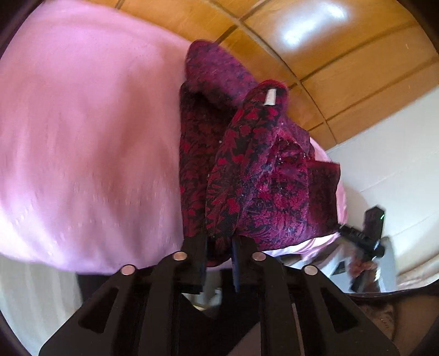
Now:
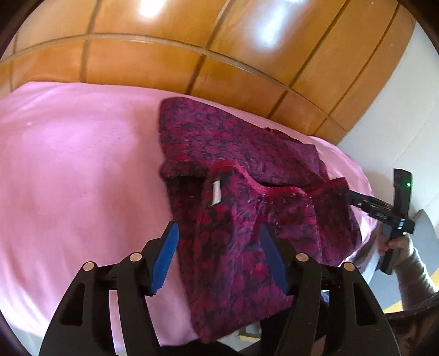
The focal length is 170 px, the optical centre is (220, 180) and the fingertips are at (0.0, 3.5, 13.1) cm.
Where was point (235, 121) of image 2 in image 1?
[252, 79]
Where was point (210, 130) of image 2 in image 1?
[231, 75]
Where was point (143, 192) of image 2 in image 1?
[158, 98]
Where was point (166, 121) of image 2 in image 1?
[198, 54]
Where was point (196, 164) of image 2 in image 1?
[218, 89]
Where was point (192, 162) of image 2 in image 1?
[217, 85]
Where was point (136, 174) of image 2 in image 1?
[156, 84]
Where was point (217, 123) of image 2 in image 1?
[238, 73]
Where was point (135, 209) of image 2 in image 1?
[146, 108]
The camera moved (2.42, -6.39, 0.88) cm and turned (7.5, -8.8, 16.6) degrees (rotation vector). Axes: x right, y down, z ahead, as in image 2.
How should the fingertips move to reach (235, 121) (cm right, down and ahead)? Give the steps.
Match in image 1: (252, 79)
Lens distortion: too large to triangulate
Depth ≈ 28.3 cm
Right of the camera ≈ 2.6 cm
Down from the camera ≈ -10.3 cm
Offset = (right, down, depth) − fingertips = (2.6, -10.3, 28.3) − (0.0, 3.5, 13.1) = (2.6, -13.8, 15.2) cm
Between the fingers? no
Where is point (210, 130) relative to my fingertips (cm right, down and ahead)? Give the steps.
Match in image 1: (231, 75)
Lens distortion: too large to triangulate
Depth ≈ 24.4 cm
Right of the camera ≈ -1.4 cm
Down from the camera ≈ -7.5 cm
Offset = (right, down, depth) − fingertips = (-1.4, -7.5, 24.4) − (0.0, 3.5, 13.1) = (-1.4, -11.0, 11.3) cm
Between the fingers? no
